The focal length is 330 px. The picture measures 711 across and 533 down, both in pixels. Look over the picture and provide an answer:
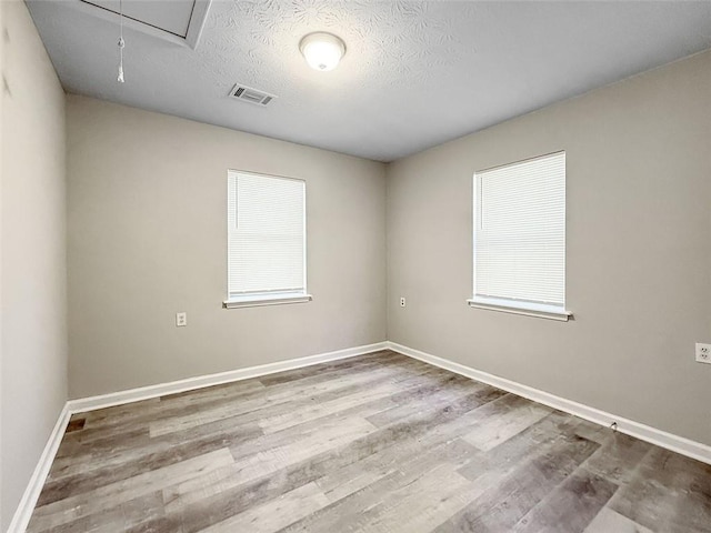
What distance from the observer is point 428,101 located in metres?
2.66

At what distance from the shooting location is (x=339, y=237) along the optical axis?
13.1ft

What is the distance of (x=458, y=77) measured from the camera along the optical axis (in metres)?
2.30

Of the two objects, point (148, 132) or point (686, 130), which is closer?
point (686, 130)

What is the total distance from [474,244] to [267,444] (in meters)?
2.59

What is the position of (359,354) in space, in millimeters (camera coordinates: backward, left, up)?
(-4137, -49, -1115)

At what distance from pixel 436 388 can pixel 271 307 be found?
1.86 meters

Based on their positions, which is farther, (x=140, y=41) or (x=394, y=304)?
(x=394, y=304)

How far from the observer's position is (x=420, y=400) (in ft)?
9.32

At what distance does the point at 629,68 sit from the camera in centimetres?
217

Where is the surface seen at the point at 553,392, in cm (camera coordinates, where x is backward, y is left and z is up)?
(-272, -165, -105)

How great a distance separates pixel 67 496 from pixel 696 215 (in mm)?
3890

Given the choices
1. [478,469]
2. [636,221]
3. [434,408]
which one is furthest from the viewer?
[434,408]

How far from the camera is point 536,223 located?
2.90 meters

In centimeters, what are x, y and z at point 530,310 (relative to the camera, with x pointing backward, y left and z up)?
(-286, -153, -38)

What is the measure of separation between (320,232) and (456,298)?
170 centimetres

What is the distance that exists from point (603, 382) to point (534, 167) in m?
1.82

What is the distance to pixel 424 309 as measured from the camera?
3906 mm

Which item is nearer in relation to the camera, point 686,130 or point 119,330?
point 686,130

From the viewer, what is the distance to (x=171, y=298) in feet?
9.72

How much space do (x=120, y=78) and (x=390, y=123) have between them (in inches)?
84.8

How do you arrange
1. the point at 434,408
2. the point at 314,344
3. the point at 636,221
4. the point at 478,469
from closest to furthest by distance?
1. the point at 478,469
2. the point at 636,221
3. the point at 434,408
4. the point at 314,344

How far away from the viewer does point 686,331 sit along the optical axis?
2074 mm
